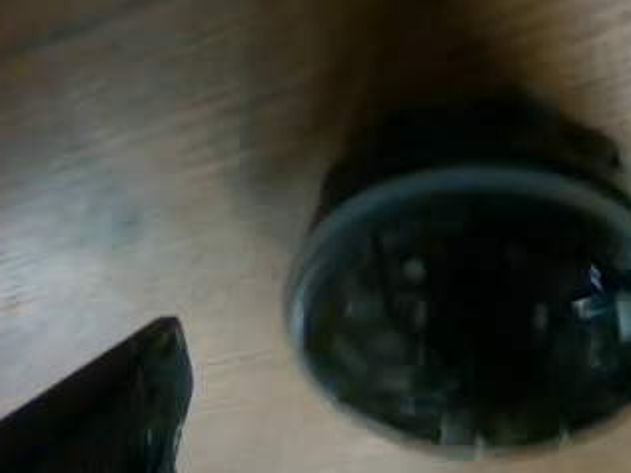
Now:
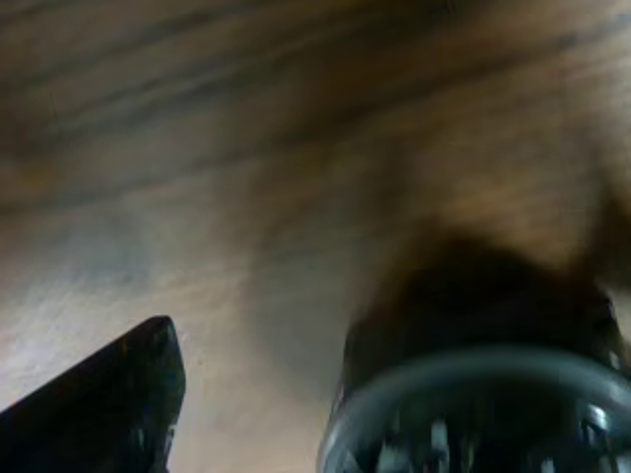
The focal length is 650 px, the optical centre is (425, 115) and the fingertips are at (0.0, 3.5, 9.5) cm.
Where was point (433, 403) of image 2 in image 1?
[410, 226]
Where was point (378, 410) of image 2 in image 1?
[348, 232]
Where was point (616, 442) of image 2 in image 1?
[617, 276]
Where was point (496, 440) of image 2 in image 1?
[475, 267]
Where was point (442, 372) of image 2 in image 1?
[421, 189]
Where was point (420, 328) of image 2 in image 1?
[396, 144]
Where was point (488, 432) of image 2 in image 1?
[466, 258]
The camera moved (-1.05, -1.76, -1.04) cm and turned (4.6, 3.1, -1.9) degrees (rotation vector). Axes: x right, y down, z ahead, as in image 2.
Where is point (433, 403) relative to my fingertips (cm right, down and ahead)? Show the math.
Match in image 1: (410, 226)
Lens distortion: small
Without the rotation = (410, 226) rotated by (-4.6, -3.1, 1.9) degrees = (370, 280)
Disparity in y = 280 - 403 = -123 px
Pixels from centre = 280 - 115 = 165 px
Depth = (focal length × move down - pixels from centre × move ahead) / disparity = (650 × (-1.76) - 165 × (-1.04)) / (-123) = (-1144 - (-171.6)) / (-123) = -972.4 / (-123) = 7.9 cm
Right of the camera = (x - centre x) × depth / focal length = (433 - 425) × 7.9 / 650 = 0.1 cm
Down from the camera = (y - centre y) × depth / focal length = (403 - 115) × 7.9 / 650 = 3.5 cm
From the fingertips = (right, down, depth) - fingertips = (0.1, 3.5, 7.9) - (0.0, 3.5, 9.5) = (0.1, 0.0, -1.6) cm
Between the fingers? yes
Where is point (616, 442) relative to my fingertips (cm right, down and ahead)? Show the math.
Match in image 1: (617, 276)
Lens distortion: small
Without the rotation = (617, 276) rotated by (-4.6, -3.1, 1.9) degrees = (577, 336)
Disparity in y = 336 - 442 = -106 px
Pixels from centre = 336 - 115 = 221 px
Depth = (focal length × move down - pixels from centre × move ahead) / disparity = (650 × (-1.76) - 221 × (-1.04)) / (-106) = (-1144 - (-229.84)) / (-106) = -914.16 / (-106) = 8.6 cm
Right of the camera = (x - centre x) × depth / focal length = (616 - 425) × 8.6 / 650 = 2.5 cm
Down from the camera = (y - centre y) × depth / focal length = (442 - 115) × 8.6 / 650 = 4.3 cm
From the fingertips = (right, down, depth) - fingertips = (2.5, 4.3, 8.6) - (0.0, 3.5, 9.5) = (2.5, 0.8, -0.9) cm
Between the fingers? maybe
